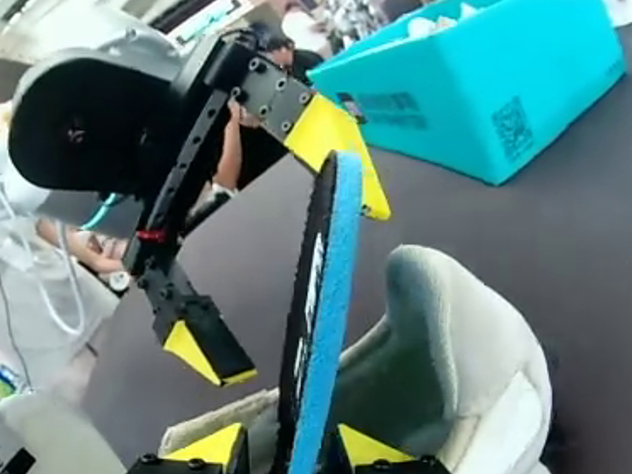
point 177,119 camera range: 152 mm
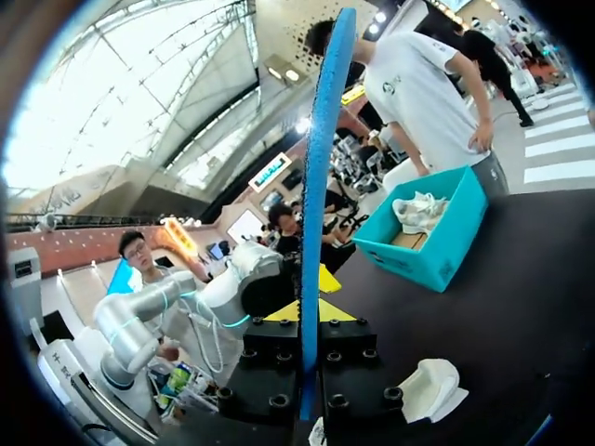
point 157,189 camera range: 4263 mm
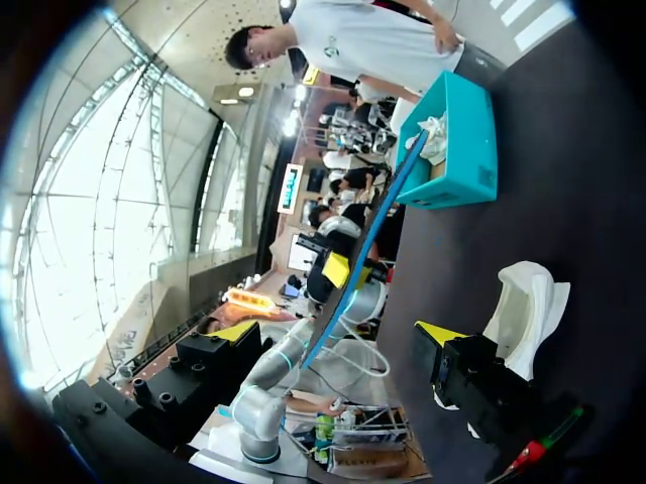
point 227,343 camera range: 74 mm
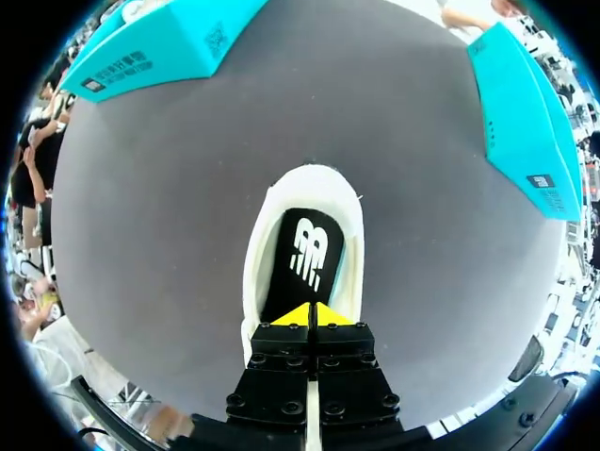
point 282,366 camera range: 63 mm
